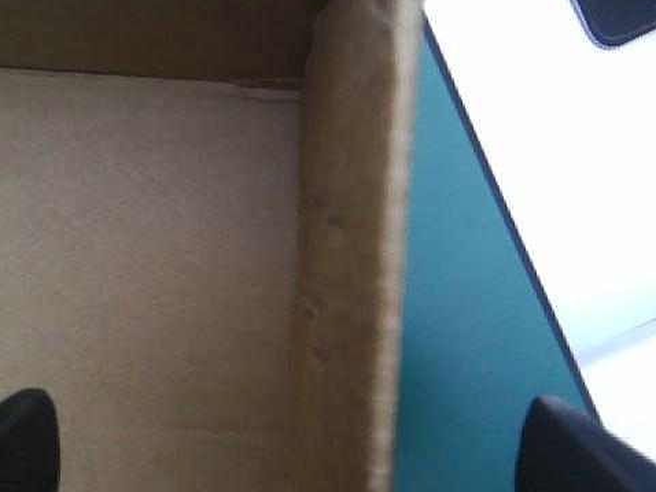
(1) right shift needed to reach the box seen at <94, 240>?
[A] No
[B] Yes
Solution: [A] No
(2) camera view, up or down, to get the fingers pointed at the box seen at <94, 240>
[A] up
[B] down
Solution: [A] up
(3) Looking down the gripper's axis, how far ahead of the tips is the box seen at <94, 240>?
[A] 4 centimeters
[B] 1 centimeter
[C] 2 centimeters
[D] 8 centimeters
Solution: [D] 8 centimeters
